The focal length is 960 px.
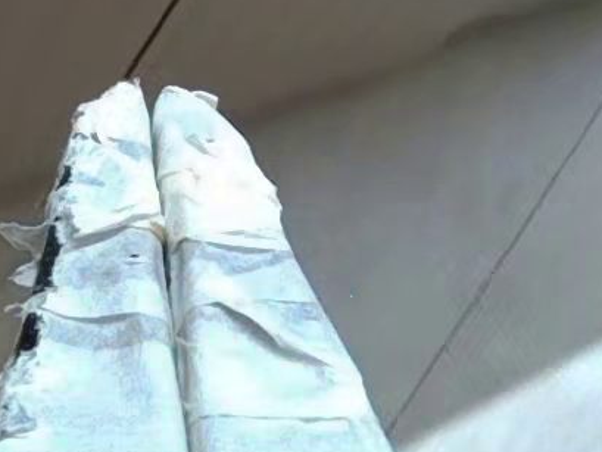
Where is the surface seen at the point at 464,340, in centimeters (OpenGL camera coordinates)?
(15.2, -11.2, -101.9)

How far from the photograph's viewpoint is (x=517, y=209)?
112.7cm

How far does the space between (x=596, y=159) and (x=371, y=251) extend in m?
0.361

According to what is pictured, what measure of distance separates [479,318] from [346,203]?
17.5 cm

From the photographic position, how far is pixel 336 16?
78.1cm

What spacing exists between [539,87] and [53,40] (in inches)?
31.40

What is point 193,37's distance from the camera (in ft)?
2.180

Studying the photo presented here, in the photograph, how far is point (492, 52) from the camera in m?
1.213

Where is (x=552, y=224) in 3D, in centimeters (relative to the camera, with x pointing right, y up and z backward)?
(26.4, 0.4, -114.4)

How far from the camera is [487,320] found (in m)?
1.044

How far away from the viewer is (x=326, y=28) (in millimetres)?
793

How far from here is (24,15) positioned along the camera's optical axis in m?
0.500

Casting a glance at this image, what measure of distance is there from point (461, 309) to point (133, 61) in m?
0.509

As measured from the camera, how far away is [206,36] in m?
0.672

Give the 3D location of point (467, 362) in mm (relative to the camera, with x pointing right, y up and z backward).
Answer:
(153, -133, -1009)

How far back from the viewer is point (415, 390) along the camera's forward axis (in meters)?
0.967
